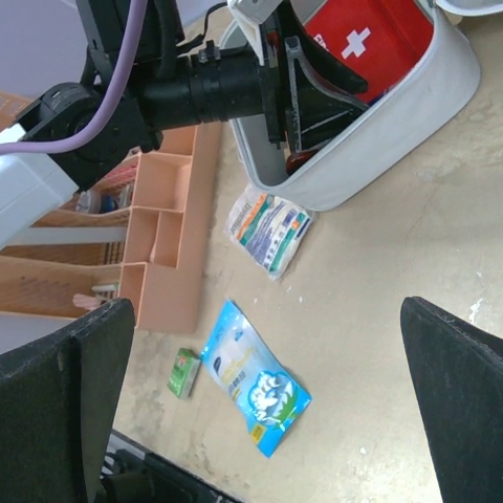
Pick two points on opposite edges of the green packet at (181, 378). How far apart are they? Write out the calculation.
True span ~ 6.2 cm
Endpoints: (176, 395), (191, 350)
Span in the image = sqrt((191 - 176)**2 + (395 - 350)**2) = 47 px
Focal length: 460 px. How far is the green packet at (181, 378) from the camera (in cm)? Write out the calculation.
Distance = focal length * true span / span in the image = 460 * 6.2 / 47 = 60.7 cm
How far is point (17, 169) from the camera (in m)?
0.321
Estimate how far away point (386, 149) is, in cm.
42.1
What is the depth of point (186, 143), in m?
0.697
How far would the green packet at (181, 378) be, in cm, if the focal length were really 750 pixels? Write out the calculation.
Distance = focal length * true span / span in the image = 750 * 6.2 / 47 = 98.9 cm
